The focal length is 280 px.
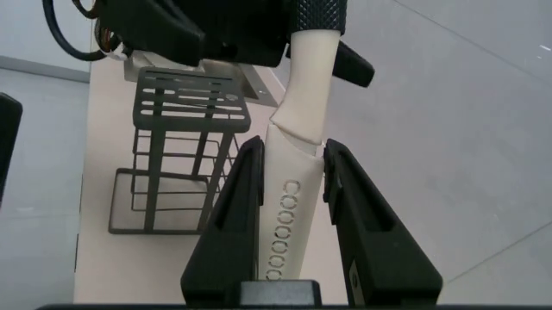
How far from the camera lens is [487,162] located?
47.4 centimetres

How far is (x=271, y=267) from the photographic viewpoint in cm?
13.3

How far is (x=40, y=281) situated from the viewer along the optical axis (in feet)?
3.100

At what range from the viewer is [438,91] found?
55.8 centimetres

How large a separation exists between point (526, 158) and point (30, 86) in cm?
203.1

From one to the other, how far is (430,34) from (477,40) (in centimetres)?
10.0

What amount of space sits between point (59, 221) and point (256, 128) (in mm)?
968

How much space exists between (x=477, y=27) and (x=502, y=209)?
320 millimetres

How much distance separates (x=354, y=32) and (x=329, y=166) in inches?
30.56

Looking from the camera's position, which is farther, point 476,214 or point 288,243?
point 476,214

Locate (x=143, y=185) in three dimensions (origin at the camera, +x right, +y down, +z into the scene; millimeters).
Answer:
(-198, 47, 429)

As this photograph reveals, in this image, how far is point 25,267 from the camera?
96.3 cm

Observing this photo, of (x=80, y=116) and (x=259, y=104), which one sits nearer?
(x=259, y=104)

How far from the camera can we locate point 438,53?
562mm

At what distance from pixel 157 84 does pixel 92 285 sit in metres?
0.234

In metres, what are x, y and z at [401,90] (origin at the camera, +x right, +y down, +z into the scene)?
(0.286, -0.144, 0.635)

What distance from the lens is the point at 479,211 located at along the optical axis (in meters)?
0.481

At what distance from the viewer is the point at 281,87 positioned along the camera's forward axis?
0.871 m

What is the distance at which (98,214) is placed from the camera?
0.373 meters

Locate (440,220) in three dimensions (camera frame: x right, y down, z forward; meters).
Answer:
(0.319, 0.126, 0.541)

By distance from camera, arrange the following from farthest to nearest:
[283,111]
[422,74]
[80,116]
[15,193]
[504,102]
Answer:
1. [80,116]
2. [15,193]
3. [422,74]
4. [504,102]
5. [283,111]

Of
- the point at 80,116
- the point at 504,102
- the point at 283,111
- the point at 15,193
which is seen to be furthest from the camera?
the point at 80,116

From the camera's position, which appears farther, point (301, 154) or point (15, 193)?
point (15, 193)
